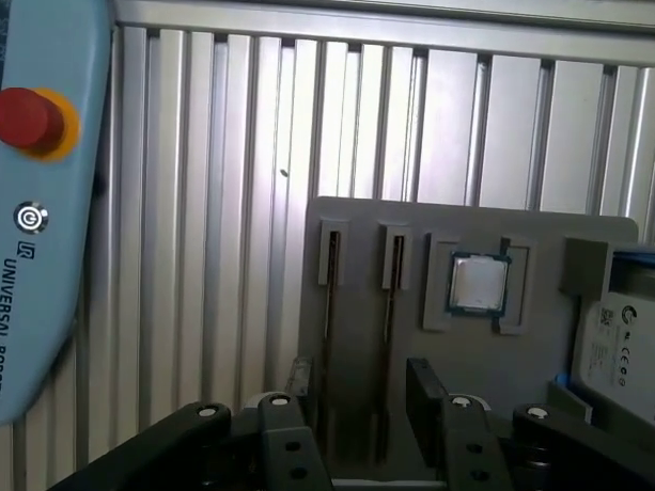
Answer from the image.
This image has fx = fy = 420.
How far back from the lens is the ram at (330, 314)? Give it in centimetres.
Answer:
about 25.6 centimetres
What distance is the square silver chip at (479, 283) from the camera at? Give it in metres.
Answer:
about 0.247 metres
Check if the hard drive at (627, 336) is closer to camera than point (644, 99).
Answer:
yes
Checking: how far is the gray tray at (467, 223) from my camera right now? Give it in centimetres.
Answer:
about 25.3 centimetres
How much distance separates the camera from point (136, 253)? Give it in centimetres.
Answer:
about 25.9 centimetres
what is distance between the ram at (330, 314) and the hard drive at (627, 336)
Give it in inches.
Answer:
about 6.3 inches
